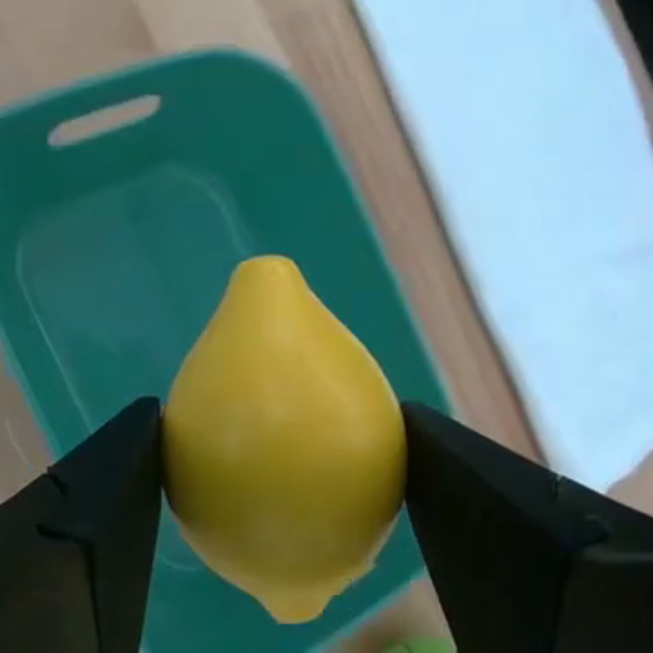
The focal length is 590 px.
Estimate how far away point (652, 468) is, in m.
0.267
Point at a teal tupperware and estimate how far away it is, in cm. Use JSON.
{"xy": [100, 227], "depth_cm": 19.8}
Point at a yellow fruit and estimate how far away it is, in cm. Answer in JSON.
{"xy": [282, 416], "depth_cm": 9.3}
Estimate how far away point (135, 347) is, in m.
0.199
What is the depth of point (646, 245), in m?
0.271
